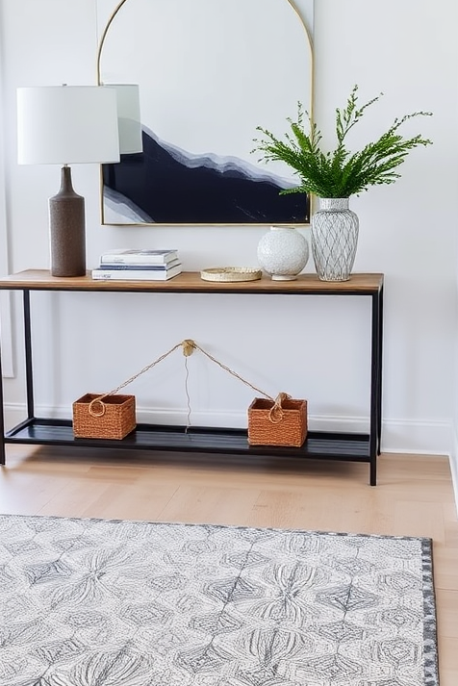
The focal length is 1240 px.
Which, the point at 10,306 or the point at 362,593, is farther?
the point at 10,306

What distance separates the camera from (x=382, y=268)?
5035 millimetres

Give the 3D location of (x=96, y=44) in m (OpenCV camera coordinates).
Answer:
(-0.55, -1.23, 5.14)

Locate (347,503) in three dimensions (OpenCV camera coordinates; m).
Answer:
(0.42, 0.57, 4.41)

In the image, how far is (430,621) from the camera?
329cm

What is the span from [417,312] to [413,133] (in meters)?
0.71

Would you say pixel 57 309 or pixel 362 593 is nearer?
pixel 362 593

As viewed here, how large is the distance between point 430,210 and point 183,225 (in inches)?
39.5

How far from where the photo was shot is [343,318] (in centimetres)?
510

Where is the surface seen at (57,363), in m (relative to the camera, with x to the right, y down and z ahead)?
(-0.76, 0.09, 5.41)

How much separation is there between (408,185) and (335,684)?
255cm

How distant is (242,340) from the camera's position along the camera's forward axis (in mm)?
5198

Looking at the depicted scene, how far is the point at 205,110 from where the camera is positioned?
199 inches

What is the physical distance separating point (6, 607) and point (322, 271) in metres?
1.97

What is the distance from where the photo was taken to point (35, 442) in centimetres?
490

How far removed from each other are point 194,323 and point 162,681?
97.4 inches

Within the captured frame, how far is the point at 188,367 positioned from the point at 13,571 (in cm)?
176

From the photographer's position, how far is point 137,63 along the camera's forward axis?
5.09 metres

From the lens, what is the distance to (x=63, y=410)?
5.45 m

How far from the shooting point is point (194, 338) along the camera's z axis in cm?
524

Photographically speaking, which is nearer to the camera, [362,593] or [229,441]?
[362,593]
